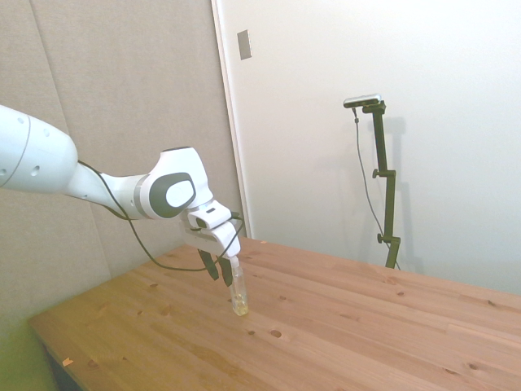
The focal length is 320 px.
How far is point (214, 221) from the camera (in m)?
0.678
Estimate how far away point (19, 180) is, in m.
0.438
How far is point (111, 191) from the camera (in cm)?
65.5
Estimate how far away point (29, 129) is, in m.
0.435
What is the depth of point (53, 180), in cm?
46.6
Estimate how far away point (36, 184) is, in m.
0.454
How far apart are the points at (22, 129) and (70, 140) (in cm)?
7.0
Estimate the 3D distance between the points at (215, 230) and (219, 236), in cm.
1.5
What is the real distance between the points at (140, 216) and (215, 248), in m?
0.175
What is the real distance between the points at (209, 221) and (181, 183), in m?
0.099
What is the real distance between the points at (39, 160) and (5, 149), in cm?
3.9
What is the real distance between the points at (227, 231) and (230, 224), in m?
0.019
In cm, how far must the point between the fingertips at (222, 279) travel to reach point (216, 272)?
3.4
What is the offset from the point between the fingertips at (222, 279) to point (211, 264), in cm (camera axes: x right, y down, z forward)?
-3.0, -3.6, 1.2
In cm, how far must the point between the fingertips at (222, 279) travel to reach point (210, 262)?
5.3
